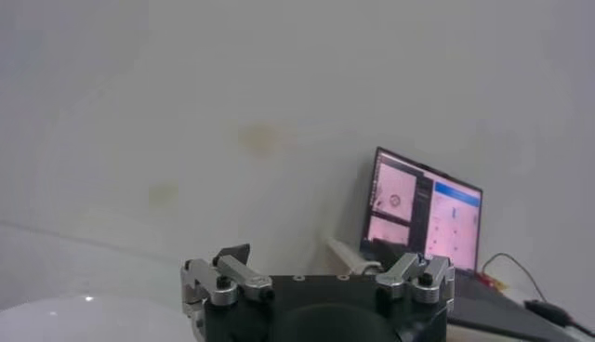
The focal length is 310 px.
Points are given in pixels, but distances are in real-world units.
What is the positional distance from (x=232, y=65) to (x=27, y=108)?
0.406m

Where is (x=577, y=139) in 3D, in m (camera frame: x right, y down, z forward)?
(0.920, -0.122, 1.003)

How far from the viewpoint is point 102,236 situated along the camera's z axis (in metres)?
0.631

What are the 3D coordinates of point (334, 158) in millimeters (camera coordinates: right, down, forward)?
(86, -45, 764)

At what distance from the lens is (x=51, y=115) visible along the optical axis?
23.63 inches

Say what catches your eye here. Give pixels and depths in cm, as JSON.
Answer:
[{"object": "laptop", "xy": [423, 218], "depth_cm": 76.8}]

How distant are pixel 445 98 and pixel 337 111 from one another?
327mm

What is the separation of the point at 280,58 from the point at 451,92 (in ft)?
1.596

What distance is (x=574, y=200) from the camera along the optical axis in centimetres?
102.7

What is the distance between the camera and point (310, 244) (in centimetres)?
77.2

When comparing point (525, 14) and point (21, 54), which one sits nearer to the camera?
point (21, 54)

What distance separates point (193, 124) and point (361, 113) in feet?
1.318

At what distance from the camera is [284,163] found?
2.395 ft

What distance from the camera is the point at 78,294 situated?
0.467 m

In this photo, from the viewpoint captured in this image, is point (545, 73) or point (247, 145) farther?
point (545, 73)

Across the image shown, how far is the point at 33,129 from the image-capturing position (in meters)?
0.589

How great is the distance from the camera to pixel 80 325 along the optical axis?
39.2 cm

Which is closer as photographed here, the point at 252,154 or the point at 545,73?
the point at 252,154
